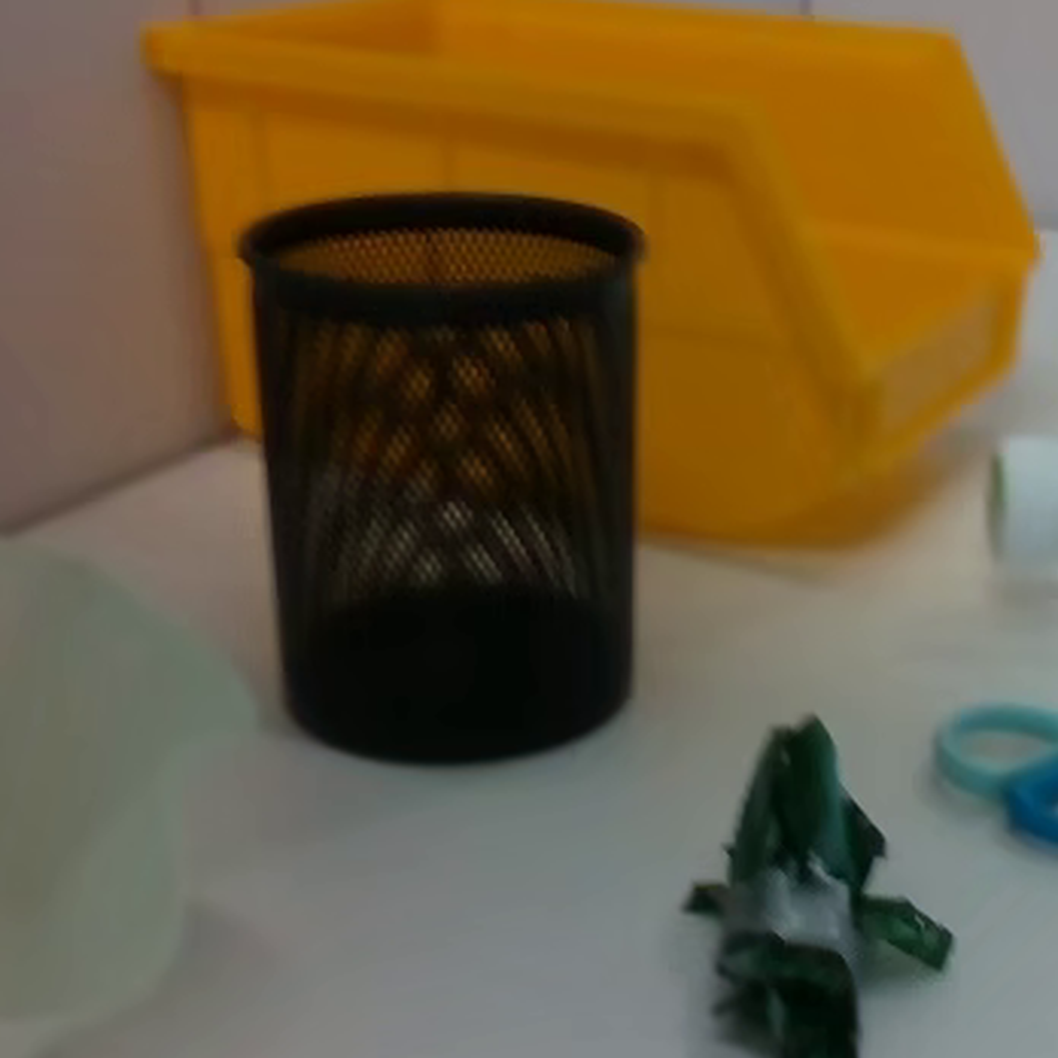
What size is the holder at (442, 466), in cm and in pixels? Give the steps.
True span ≈ 12.7 cm
Edge pixels: (440, 193), (440, 764)
Span in the image = 764 - 193 = 571 px
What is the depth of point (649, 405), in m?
0.477
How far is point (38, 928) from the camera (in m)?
0.312
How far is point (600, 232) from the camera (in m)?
0.392
